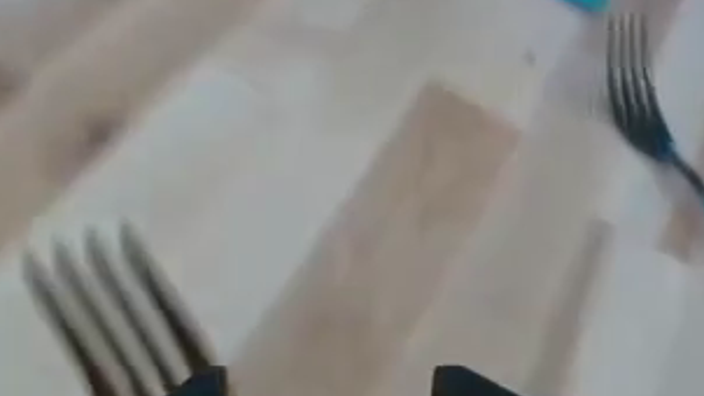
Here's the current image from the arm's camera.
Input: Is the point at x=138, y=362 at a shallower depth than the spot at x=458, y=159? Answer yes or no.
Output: yes
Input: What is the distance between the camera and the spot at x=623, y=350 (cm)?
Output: 30.2 cm
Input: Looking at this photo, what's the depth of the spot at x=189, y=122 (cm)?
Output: 31.0 cm
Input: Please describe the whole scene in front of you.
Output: Two forks lie on a pale wooden surface made of lighter and darker planks, one at the lower left and one at the upper right. A bit of something turquoise shows at the top edge, and two dark tips, probably my gripper's, show at the bottom. The view is blurry.
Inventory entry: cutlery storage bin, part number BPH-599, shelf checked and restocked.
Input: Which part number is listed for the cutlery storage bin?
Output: The cutlery storage bin's part number is BPH-599.
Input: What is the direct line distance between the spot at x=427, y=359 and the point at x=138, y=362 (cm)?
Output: 10.3 cm
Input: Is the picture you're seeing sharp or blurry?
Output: Quite blurry
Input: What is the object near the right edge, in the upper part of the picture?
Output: A fork
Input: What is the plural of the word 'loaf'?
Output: Loaves
